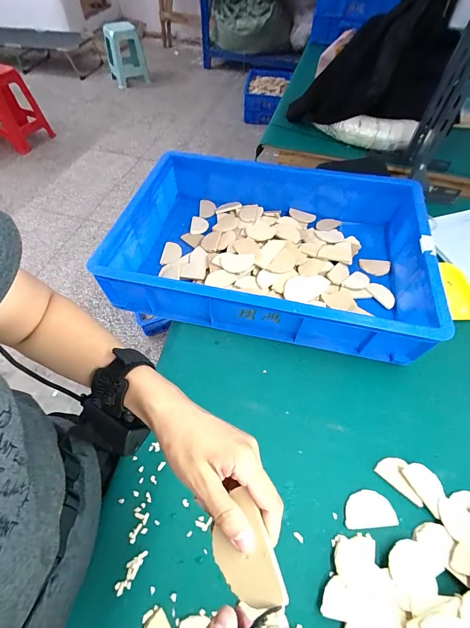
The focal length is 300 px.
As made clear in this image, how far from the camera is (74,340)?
0.939 feet

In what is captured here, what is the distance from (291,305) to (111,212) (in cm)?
182.0

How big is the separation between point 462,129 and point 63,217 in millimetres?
2134

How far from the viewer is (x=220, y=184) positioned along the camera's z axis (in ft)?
2.589

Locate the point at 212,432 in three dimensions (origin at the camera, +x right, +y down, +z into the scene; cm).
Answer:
(-1.7, 9.4, 23.4)

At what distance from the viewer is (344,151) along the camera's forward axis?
1.040 m

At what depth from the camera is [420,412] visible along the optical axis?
0.511 m

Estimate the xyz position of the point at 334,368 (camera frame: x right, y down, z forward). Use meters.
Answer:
(0.180, 0.098, 0.538)

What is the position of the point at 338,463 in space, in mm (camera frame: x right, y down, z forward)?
(160, 230, 456)

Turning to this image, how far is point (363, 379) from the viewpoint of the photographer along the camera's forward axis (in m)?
0.529

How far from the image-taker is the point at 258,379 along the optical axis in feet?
1.735

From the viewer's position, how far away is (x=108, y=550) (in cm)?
38.0

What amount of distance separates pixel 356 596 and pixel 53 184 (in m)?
2.586

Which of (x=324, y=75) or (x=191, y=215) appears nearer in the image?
(x=191, y=215)

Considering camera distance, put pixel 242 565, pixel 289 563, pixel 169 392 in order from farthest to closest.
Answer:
pixel 289 563
pixel 169 392
pixel 242 565

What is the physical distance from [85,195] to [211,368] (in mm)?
2038

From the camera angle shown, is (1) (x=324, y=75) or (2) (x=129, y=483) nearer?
(2) (x=129, y=483)

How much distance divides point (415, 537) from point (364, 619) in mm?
119

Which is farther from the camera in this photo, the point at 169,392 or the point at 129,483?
the point at 129,483

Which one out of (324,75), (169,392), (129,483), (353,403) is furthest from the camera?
(324,75)

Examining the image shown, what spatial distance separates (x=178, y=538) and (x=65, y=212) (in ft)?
6.986

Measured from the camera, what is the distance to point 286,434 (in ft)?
1.581

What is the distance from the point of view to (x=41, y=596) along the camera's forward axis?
0.266 meters
